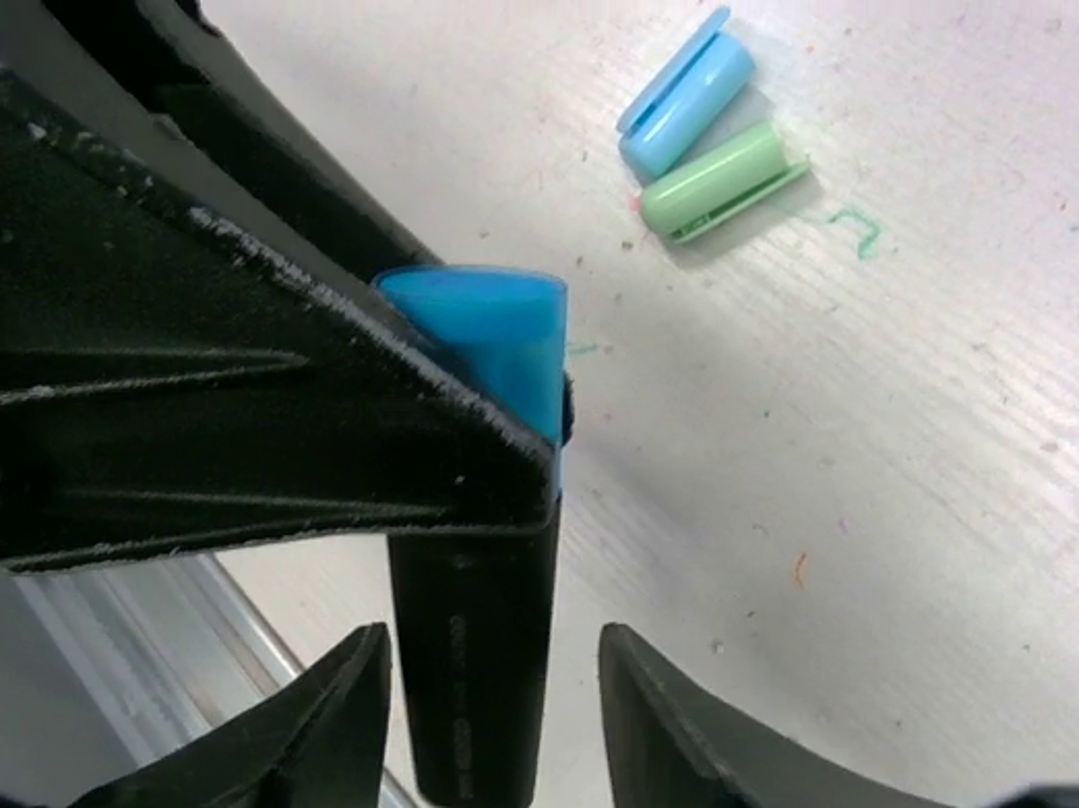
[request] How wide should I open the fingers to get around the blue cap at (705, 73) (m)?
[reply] 0.020 m
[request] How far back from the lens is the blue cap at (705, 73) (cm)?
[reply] 21.5 cm
